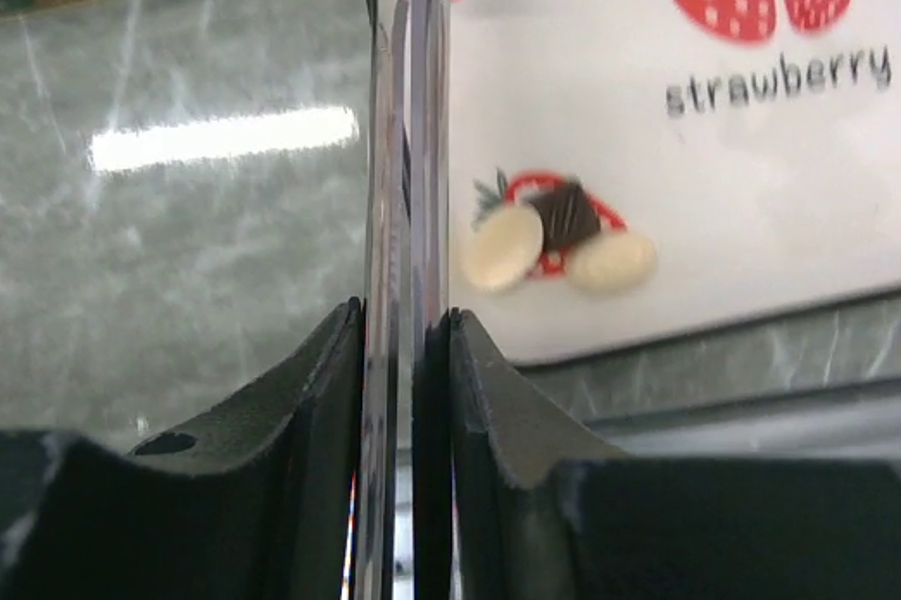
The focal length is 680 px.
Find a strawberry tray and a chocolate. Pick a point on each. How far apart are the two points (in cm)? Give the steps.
Strawberry tray: pixel (720, 26), depth ≈ 30.2 cm
Chocolate: pixel (570, 221), depth ≈ 28.2 cm
Offset in the image plane ≈ 11.4 cm
Depth offset = 30.2 - 28.2 = 2.0 cm
Total distance = sqrt(offset in the image plane^2 + depth offset^2) = sqrt(11.4^2 + 2.0^2) = 11.6 cm
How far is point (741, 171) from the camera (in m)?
0.30
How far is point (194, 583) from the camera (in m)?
0.06
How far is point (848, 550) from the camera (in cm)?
3.1
